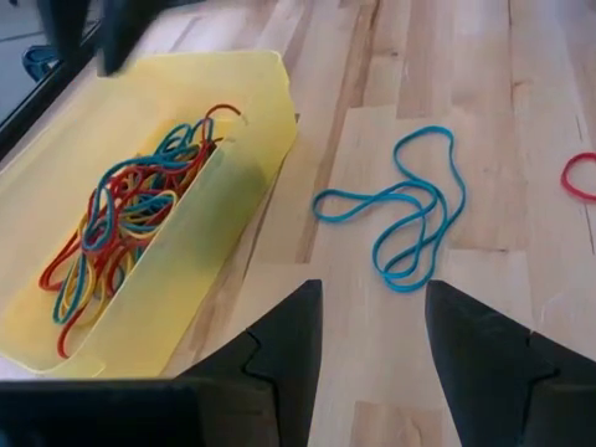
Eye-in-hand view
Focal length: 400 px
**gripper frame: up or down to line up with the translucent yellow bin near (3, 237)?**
down

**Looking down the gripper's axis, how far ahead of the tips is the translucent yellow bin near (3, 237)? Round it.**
around 19 cm

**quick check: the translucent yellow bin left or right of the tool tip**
left

